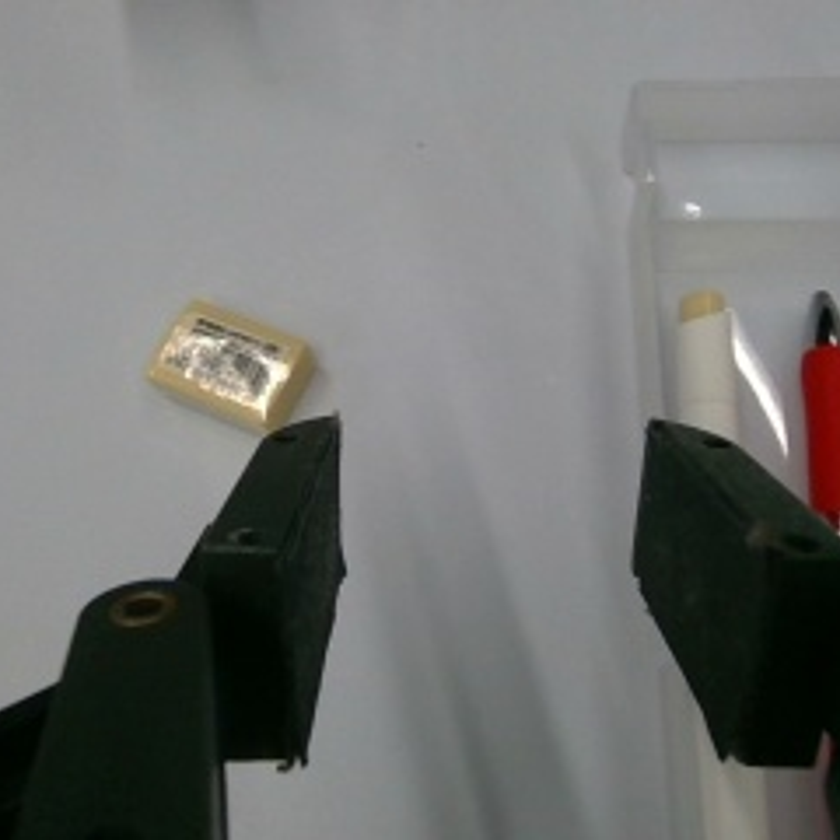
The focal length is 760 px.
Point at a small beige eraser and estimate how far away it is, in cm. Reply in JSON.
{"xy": [225, 365], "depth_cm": 17.6}
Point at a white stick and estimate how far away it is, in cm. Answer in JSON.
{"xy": [708, 376], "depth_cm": 16.5}
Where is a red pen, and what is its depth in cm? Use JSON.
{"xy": [831, 428], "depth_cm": 16.1}
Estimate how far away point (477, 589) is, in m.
0.165
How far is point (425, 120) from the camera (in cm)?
21.6
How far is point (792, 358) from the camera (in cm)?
17.9
